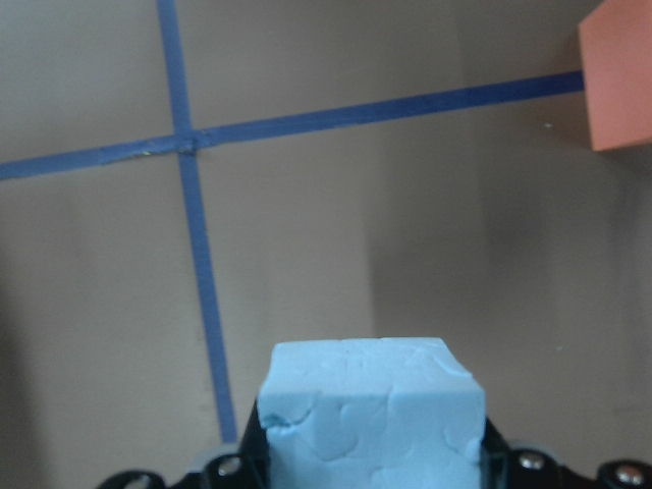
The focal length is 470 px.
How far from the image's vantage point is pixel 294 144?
0.252 meters

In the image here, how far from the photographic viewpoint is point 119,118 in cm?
26.1

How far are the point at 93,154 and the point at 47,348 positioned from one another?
117 millimetres

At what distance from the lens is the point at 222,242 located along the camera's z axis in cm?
26.0

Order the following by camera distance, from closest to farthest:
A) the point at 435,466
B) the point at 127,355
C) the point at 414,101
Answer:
the point at 435,466, the point at 414,101, the point at 127,355

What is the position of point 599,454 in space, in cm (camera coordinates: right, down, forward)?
(14.3, 11.1, 24.7)

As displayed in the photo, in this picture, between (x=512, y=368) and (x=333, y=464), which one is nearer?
(x=333, y=464)

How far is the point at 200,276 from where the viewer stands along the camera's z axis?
10.35 inches

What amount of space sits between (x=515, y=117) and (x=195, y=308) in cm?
19.8

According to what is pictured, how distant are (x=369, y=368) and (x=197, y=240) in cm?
15.5

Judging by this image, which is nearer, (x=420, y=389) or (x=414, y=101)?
(x=420, y=389)

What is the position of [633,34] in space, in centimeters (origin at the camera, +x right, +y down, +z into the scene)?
(12.5, -8.6, 19.2)

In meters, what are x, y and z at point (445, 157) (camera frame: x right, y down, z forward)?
(0.061, -0.045, 0.244)

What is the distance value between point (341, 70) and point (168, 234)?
12.9 cm

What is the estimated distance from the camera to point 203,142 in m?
0.257

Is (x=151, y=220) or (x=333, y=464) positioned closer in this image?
(x=333, y=464)

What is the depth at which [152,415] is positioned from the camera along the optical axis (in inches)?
10.72

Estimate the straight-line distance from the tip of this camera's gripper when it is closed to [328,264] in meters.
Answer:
0.107

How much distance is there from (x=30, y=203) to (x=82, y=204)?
0.032m

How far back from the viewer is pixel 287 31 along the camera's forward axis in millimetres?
248

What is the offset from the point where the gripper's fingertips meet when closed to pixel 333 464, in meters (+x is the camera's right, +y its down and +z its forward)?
(-0.010, -0.006, -0.050)

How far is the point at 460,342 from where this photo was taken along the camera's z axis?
0.251 metres

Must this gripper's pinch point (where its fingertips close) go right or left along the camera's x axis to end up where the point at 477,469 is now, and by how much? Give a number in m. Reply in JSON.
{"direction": "right", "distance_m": 0.024}

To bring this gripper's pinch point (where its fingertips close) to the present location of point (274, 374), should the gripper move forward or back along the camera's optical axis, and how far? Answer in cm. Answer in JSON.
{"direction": "back", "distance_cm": 2.5}

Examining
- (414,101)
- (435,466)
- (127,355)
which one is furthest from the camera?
(127,355)

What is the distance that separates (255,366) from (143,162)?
5.06 inches

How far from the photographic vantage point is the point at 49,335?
27.5 centimetres
